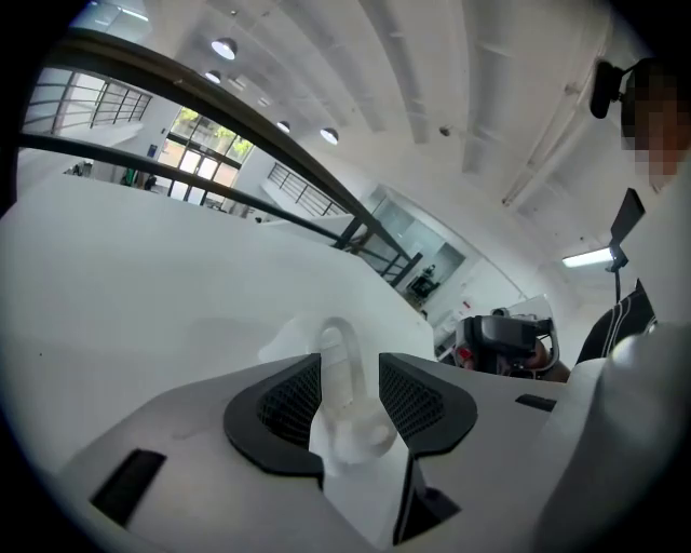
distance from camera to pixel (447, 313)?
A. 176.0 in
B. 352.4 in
A. 176.0 in
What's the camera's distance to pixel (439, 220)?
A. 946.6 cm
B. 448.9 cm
B. 448.9 cm
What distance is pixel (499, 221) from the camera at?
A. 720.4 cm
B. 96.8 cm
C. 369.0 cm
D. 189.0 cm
C. 369.0 cm
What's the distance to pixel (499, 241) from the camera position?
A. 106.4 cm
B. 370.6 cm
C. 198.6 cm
B. 370.6 cm
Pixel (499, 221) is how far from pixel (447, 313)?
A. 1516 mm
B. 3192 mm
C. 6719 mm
B. 3192 mm
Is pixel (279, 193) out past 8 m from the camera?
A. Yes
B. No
B. No
